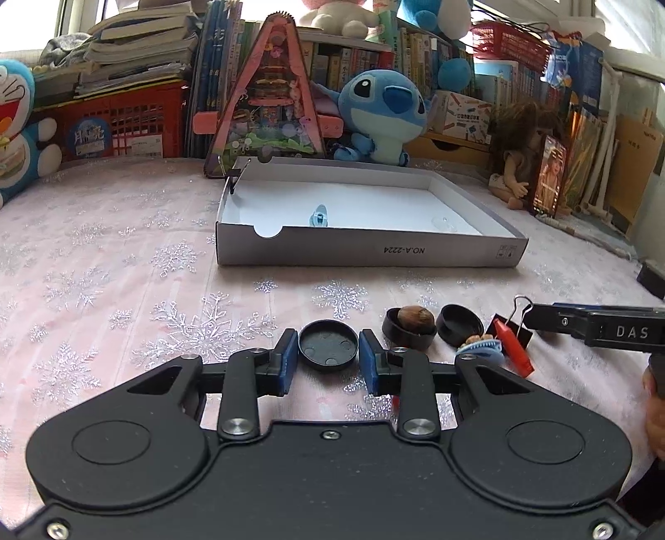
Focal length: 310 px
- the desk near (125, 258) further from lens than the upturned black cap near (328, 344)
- Yes.
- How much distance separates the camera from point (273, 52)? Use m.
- The range from the camera to point (273, 52) is 0.348 meters.
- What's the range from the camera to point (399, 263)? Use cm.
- Point (399, 263) lies at roughly 25.5 centimeters from the camera.
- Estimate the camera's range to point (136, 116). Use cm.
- Seen from the camera, point (136, 116) lies at a depth of 40.9 centimeters.
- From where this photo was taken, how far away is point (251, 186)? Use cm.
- The camera is separated from point (251, 186) by 38.0 centimeters.
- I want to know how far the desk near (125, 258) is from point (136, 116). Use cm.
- The direct distance between the desk near (125, 258) and point (136, 116) works out to 35.1 centimeters.
